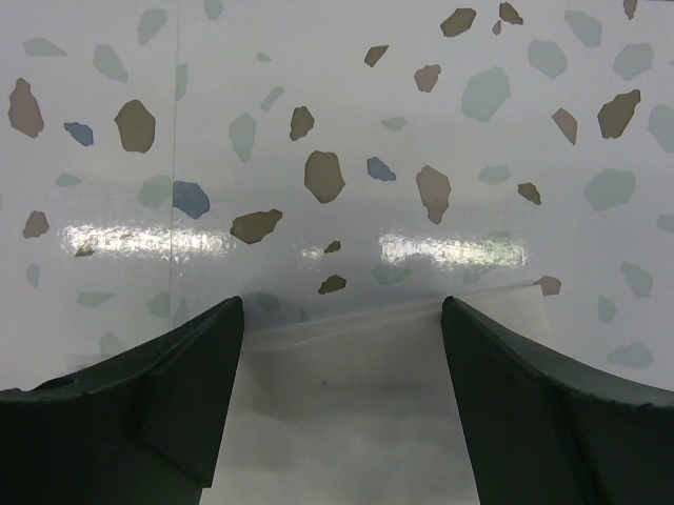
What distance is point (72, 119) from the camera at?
0.149 metres
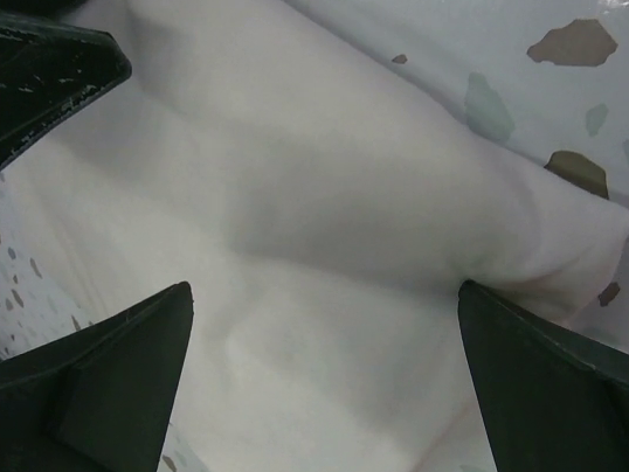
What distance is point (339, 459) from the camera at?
0.205 metres
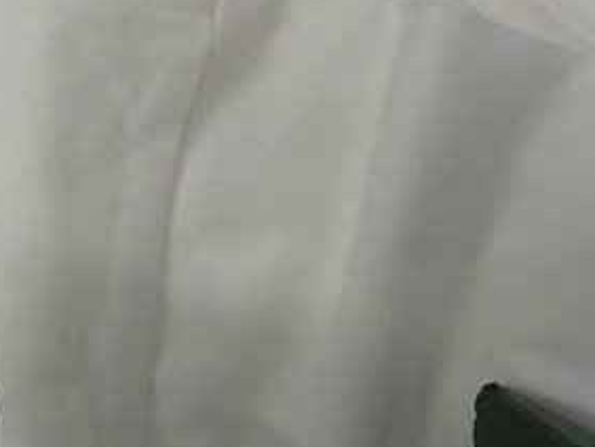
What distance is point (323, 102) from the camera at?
0.179 metres
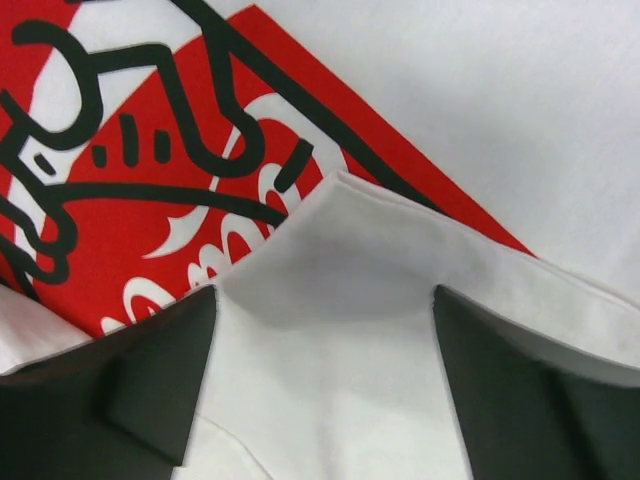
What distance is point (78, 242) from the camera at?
0.167 metres
